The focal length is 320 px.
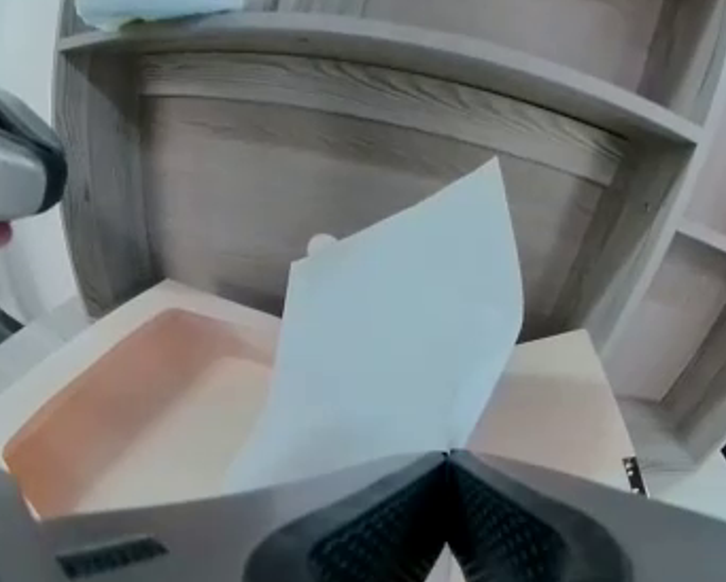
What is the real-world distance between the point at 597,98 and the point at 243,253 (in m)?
0.439

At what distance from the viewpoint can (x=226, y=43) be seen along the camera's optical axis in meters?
0.268

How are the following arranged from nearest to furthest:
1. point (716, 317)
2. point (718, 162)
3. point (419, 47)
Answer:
point (419, 47)
point (718, 162)
point (716, 317)

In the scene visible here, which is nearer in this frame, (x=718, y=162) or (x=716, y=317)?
(x=718, y=162)

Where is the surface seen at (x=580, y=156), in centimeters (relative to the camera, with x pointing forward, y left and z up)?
(25.8, -21.0, 14.1)

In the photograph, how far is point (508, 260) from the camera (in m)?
0.133

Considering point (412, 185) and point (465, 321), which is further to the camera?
point (412, 185)

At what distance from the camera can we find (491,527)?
0.236ft

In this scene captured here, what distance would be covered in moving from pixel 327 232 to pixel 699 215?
0.456 metres

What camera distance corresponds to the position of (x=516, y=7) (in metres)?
0.228

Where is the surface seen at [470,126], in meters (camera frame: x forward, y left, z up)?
(0.285, -0.099, 0.165)

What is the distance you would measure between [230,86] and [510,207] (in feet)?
1.142

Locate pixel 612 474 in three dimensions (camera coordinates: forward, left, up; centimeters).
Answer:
(14.3, -14.9, -11.9)

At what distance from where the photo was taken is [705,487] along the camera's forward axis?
0.225 metres

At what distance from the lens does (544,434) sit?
0.195 metres

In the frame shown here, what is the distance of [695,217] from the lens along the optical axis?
0.788 ft

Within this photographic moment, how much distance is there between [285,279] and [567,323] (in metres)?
0.362

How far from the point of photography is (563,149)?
262 mm

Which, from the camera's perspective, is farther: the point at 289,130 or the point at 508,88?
the point at 289,130

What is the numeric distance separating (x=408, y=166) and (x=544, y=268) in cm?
19.6

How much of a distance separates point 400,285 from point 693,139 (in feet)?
0.742

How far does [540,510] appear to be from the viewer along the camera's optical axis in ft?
0.190

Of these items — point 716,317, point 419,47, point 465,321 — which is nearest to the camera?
point 465,321
